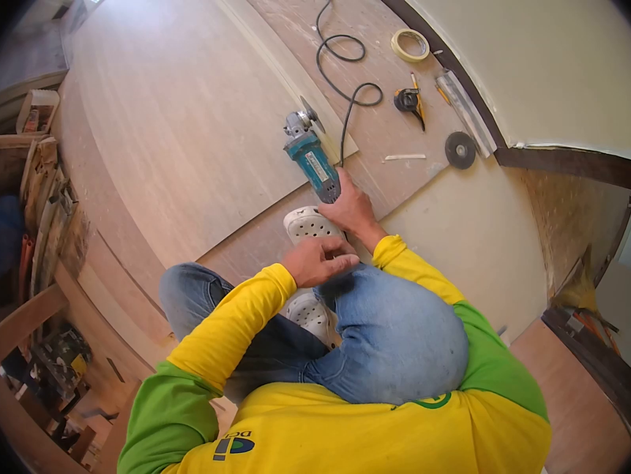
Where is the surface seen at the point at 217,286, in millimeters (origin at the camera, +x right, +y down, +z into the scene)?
(-180, 91, 419)

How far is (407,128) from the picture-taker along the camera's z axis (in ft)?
1.73

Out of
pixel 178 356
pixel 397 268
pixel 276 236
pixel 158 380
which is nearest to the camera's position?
pixel 158 380

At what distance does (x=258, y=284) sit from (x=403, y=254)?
9.92 inches

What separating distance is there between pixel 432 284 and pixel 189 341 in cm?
38.4

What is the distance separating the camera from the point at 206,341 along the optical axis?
0.30 meters

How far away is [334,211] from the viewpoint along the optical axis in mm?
481

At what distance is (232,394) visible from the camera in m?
0.39

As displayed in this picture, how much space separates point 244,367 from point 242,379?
2.5 centimetres

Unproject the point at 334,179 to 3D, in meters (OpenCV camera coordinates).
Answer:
(0.039, -0.116, 0.482)

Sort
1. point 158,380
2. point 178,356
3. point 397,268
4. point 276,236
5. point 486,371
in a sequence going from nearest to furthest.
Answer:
point 486,371
point 158,380
point 178,356
point 397,268
point 276,236

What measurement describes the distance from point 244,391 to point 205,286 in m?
0.21

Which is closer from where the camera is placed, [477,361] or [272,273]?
[477,361]

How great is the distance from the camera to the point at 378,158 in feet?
1.80

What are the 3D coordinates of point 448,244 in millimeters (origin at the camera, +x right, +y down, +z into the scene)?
(389, 23, 643)

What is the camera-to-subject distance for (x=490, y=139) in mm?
508

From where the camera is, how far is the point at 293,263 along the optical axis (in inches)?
14.51

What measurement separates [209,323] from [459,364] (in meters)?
0.33

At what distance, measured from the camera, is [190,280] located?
0.39 meters

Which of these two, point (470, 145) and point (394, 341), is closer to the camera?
point (394, 341)

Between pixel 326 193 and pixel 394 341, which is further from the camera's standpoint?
pixel 326 193

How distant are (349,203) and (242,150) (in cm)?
27.7

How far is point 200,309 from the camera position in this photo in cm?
37.1
